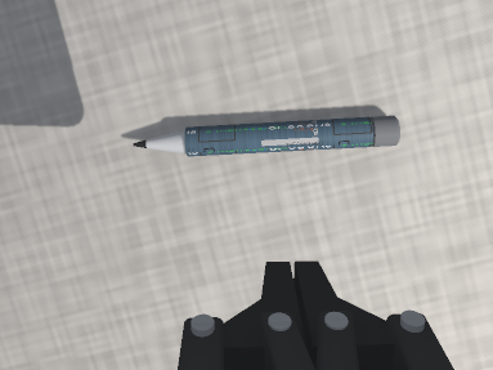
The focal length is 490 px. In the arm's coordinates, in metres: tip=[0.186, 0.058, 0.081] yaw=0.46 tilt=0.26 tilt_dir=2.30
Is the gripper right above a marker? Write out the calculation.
Marker: at (279, 137)
Spot straight below the gripper: (279, 191)
Gap right in the image ≈ 0.000 m
Gap up in the image ≈ 0.027 m
Image right, in the arm's axes = (cos(yaw), sin(yaw)) = (cos(0.46), sin(0.46)) = (0.896, 0.444)
Image up, in the arm's axes = (-sin(yaw), cos(yaw)) = (-0.444, 0.896)
Move = gap right × image right + gap up × image up = 0.000 × (0.896, 0.444) + 0.027 × (-0.444, 0.896) = (-0.012, 0.024) m
Goal = tip + move = (0.186, 0.058) + (-0.012, 0.024) = (0.174, 0.082) m
Length of the move = √((-0.012)² + 0.024²) = 0.027 m
Lined up (within 0.02 m)? 0.027 ≥ 0.02, so no
